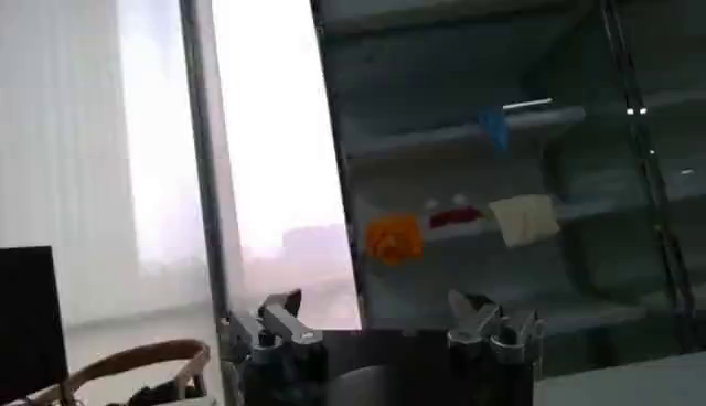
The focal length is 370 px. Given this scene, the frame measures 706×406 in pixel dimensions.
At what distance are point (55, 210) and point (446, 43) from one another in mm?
2060

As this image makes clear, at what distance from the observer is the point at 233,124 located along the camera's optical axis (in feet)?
6.088

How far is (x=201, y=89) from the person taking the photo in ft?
6.206

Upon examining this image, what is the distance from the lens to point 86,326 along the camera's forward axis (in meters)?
1.791

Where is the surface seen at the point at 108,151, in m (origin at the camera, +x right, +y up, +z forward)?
(-1.277, 0.291, 1.878)

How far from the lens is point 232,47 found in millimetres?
1874

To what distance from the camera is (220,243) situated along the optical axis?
71.05 inches

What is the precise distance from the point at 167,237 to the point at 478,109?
1.638 metres

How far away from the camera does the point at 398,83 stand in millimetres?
1639

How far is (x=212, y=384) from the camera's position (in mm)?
1736

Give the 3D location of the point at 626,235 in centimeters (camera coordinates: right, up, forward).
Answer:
(93.1, -9.6, 123.6)

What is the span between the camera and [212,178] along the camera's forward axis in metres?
1.845

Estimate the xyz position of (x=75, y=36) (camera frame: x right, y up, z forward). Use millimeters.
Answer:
(-1506, 922, 1952)

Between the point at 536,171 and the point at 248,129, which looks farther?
the point at 248,129

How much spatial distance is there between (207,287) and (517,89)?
175.9 cm

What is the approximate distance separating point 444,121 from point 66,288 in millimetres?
2023

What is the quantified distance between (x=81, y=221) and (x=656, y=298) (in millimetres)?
2472

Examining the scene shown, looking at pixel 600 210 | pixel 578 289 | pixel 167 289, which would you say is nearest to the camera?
pixel 600 210

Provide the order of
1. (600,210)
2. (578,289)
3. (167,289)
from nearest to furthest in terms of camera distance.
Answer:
(600,210)
(578,289)
(167,289)

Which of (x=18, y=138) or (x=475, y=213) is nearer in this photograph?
(x=475, y=213)

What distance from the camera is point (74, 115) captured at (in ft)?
6.236

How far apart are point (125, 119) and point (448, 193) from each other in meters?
1.690

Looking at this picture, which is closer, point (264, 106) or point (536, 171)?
point (536, 171)
